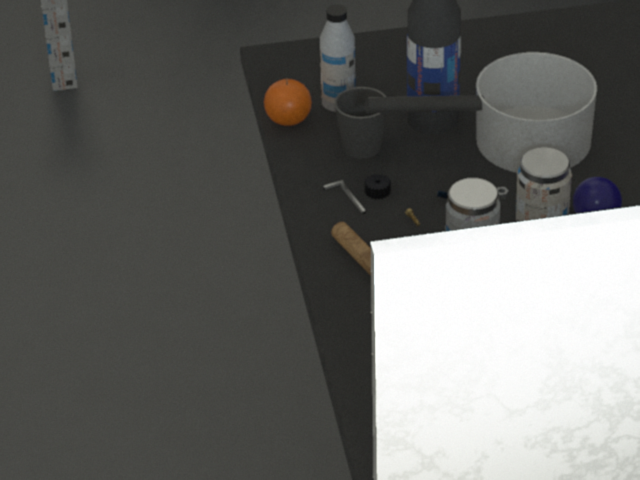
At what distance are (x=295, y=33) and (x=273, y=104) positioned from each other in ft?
4.632

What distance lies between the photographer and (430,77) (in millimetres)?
2892

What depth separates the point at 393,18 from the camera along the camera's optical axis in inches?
172.02

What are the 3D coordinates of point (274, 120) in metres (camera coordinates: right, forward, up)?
(-0.066, 2.962, 0.175)

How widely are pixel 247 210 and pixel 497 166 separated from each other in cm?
105.2

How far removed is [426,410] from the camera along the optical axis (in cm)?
210.6

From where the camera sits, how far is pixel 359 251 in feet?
8.908

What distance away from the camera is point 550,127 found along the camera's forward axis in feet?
9.253

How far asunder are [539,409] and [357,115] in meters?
0.892

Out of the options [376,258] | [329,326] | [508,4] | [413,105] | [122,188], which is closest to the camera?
[376,258]

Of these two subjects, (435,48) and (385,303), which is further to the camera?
(435,48)

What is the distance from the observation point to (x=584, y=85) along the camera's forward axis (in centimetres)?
292.0

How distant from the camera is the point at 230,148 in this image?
4021 mm

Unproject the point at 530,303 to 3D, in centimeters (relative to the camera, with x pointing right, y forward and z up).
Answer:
(21.2, 203.7, -6.4)

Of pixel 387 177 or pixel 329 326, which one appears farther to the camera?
pixel 387 177

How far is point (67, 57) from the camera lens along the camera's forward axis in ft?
13.583

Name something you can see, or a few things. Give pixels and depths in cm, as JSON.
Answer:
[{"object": "gear", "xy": [377, 186], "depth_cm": 283.2}, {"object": "pot", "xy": [519, 97], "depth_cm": 298.5}]

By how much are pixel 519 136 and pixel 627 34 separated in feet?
1.328
